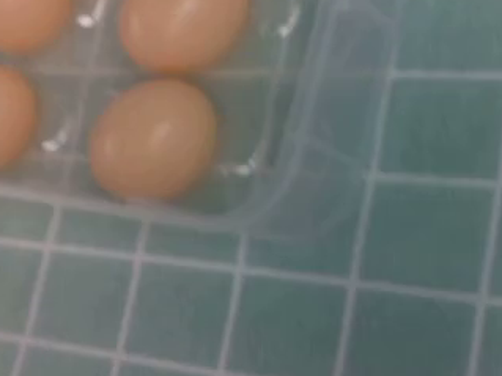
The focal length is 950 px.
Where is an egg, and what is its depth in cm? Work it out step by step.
Pixel: (155, 137)
Edge pixels: (90, 140), (216, 140)
Span in pixels = 216 - 90 = 126 px
True span: about 4.7 cm
Depth = focal length * true span / span in pixels = 950 * 4.7 / 126 = 35.4 cm
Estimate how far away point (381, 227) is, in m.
0.336
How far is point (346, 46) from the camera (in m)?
0.359
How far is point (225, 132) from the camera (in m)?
0.370
